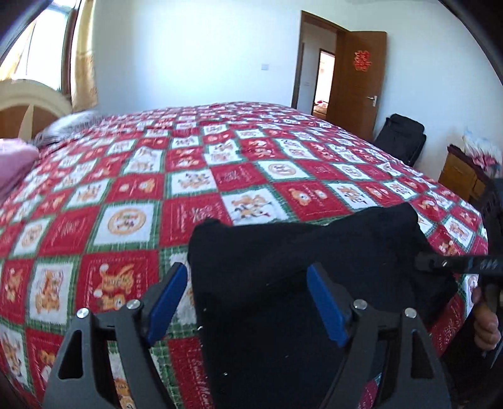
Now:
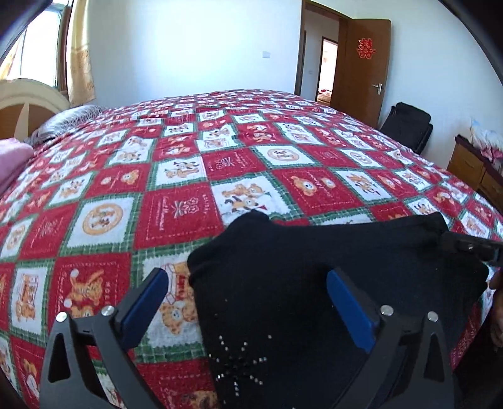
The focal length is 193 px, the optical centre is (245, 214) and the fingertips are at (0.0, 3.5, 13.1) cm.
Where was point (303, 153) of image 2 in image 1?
[299, 168]
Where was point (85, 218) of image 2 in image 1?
[109, 220]
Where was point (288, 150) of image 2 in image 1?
[286, 165]
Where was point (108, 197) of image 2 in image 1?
[129, 203]
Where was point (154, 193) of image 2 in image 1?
[172, 200]
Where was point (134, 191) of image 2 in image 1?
[153, 198]
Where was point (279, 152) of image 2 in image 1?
[278, 167]
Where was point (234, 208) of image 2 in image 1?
[243, 215]
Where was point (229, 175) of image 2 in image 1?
[236, 187]
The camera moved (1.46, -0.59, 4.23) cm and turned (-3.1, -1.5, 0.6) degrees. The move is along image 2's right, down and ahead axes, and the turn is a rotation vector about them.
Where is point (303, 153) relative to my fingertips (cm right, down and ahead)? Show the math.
Match in image 1: (299, 168)
Lens distortion: small
Without the rotation = (299, 168) rotated by (3.1, 1.5, -0.6) degrees = (305, 156)
Shift in y = 156 - 153 = 3 px, too small to triangulate
Depth ~ 31.4 cm
Right of the camera ~ 10.0 cm
Down from the camera ~ -10.6 cm
Offset = (right, down, depth) - fingertips = (10.0, -10.6, 31.4) - (0.0, 3.5, 13.1) = (10.0, -14.1, 18.3) cm
Is that point where the fingertips would close? no
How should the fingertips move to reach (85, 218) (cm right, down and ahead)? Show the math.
Match in image 1: (109, 220)
Lens distortion: too large to triangulate
Depth ~ 16.4 cm
Right of the camera ~ -18.4 cm
Down from the camera ~ 0.4 cm
Offset = (right, down, depth) - fingertips = (-18.4, 0.4, 16.4) - (0.0, 3.5, 13.1) = (-18.4, -3.1, 3.3) cm
Is that point where the fingertips would close? no
